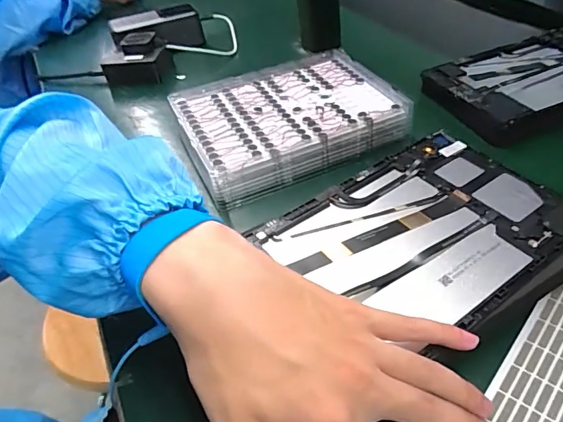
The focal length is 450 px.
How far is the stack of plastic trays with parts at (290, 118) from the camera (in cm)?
48.3
